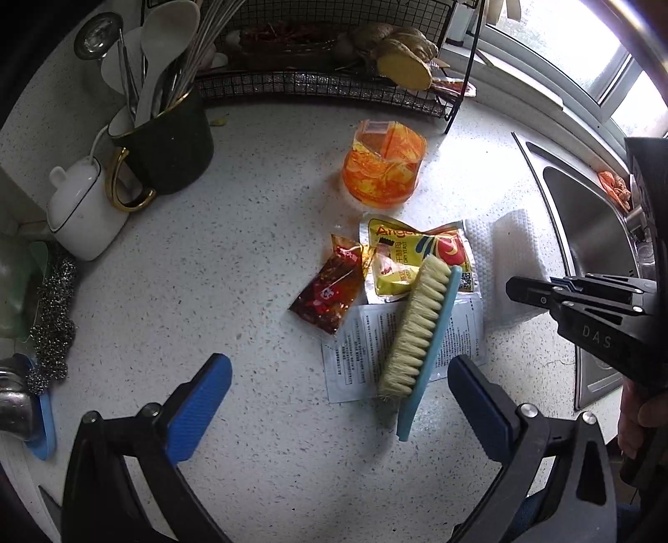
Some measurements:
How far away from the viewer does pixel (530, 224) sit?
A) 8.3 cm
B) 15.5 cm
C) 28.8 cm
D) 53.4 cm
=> B) 15.5 cm
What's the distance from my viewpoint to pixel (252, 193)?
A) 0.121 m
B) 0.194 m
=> B) 0.194 m
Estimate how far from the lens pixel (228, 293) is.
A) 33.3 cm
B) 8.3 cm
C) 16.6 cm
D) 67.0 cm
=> C) 16.6 cm
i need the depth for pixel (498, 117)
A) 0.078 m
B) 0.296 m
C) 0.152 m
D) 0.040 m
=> B) 0.296 m
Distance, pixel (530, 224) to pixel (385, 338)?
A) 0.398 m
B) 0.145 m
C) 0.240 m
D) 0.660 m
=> B) 0.145 m
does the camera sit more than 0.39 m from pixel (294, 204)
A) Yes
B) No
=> B) No
